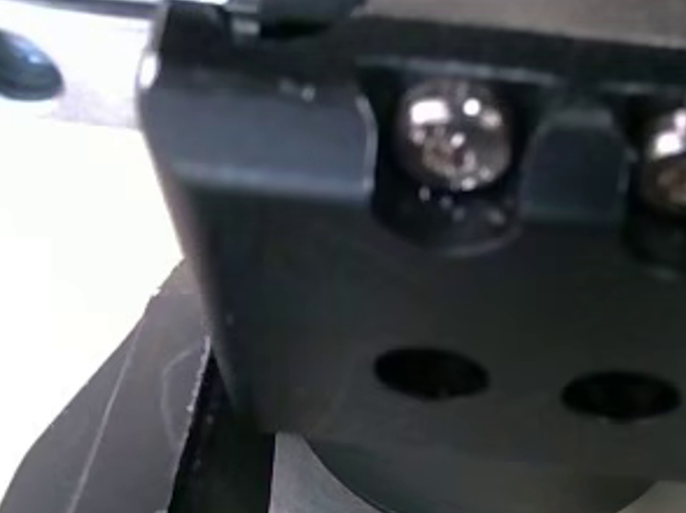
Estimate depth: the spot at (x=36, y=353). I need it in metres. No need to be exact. It's roughly 0.10 m from the lens.
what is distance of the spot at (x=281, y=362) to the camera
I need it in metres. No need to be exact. The depth is 0.06 m.
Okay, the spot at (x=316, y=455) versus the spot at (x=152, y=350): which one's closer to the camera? the spot at (x=152, y=350)
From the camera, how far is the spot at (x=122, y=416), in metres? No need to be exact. I'd say 0.07 m.
